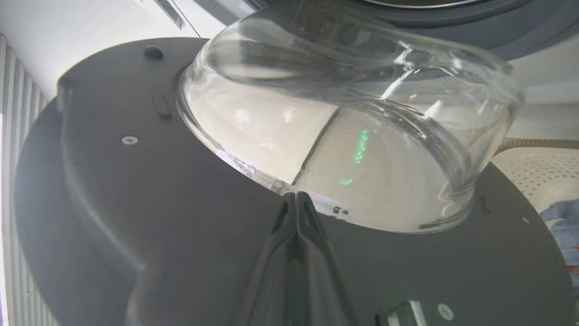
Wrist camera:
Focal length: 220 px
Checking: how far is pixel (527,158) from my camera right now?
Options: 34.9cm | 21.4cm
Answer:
34.9cm
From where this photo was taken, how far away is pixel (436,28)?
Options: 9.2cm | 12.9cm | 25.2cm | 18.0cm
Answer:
25.2cm
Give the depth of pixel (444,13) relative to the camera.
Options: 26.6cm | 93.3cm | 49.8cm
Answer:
26.6cm
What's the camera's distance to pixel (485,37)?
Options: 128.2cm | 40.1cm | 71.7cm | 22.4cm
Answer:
22.4cm
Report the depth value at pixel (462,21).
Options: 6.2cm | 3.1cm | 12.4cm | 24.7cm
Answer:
24.7cm
